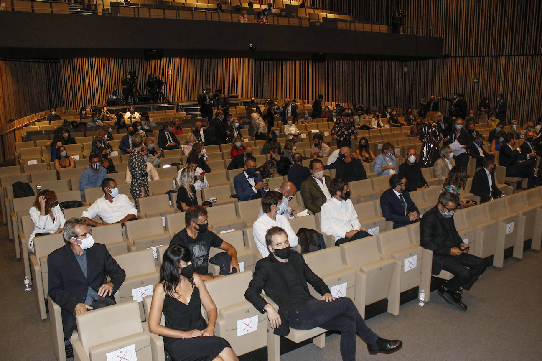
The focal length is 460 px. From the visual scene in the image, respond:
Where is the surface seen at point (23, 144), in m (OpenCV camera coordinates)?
(-5.10, -0.75, 9.50)

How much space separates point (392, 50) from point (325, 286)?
1408cm

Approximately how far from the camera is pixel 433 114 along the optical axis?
10.0 metres

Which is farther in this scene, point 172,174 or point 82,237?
point 172,174

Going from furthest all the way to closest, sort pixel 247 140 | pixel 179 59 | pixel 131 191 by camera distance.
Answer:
pixel 179 59, pixel 247 140, pixel 131 191

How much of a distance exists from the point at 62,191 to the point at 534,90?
13.9m

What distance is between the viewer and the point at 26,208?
5954mm

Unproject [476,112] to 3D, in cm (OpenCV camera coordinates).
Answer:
(698, -231, 1548)

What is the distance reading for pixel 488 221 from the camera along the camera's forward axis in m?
5.47

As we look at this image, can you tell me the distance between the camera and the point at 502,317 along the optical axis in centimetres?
439

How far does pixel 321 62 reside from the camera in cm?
1910

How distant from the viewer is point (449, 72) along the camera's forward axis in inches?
644

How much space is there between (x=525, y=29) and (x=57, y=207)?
14610mm

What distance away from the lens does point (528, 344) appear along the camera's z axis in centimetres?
394

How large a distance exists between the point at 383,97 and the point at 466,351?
50.8 ft

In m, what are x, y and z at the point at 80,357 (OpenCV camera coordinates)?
(-1.22, 1.13, 2.96)

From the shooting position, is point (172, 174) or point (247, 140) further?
point (247, 140)

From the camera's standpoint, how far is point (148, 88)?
1572 centimetres

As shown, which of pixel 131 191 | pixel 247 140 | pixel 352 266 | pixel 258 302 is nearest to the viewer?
pixel 258 302

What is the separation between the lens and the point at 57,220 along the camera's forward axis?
16.4 feet

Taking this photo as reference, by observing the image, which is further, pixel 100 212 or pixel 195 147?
pixel 195 147

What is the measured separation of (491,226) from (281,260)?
3.07 meters

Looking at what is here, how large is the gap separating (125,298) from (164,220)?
1634 mm
